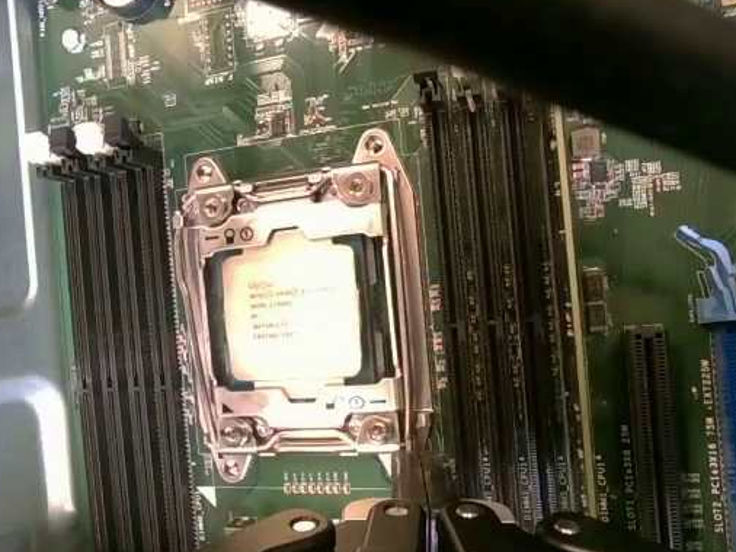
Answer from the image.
Prompt: Find the depth of the motherboard seen at column 575, row 377. Answer in a sentence.
Response: The camera is 0.154 m from the motherboard seen at column 575, row 377.

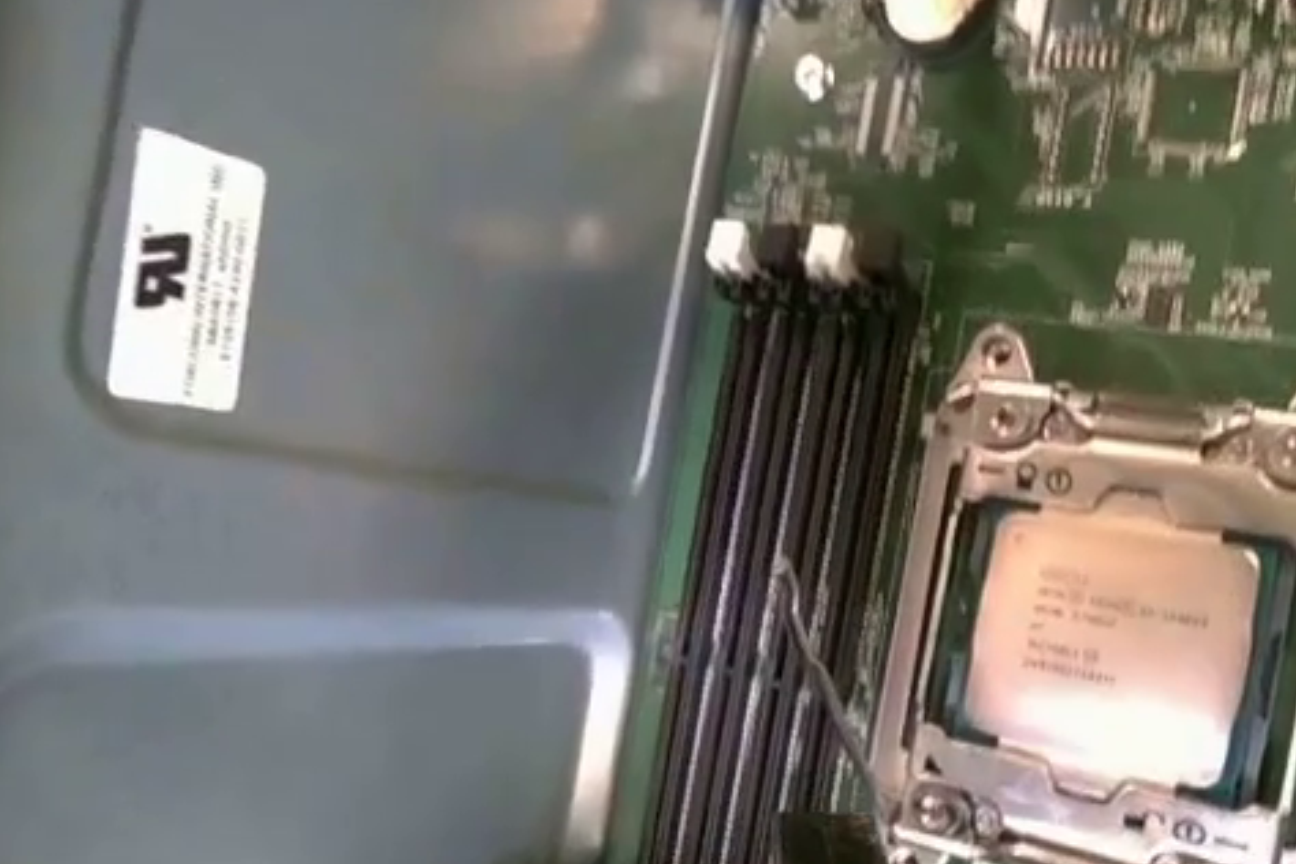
Prompt: Find the depth of the motherboard seen at column 1155, row 389. Answer in a sentence.
Response: The camera is 0.181 m from the motherboard seen at column 1155, row 389.

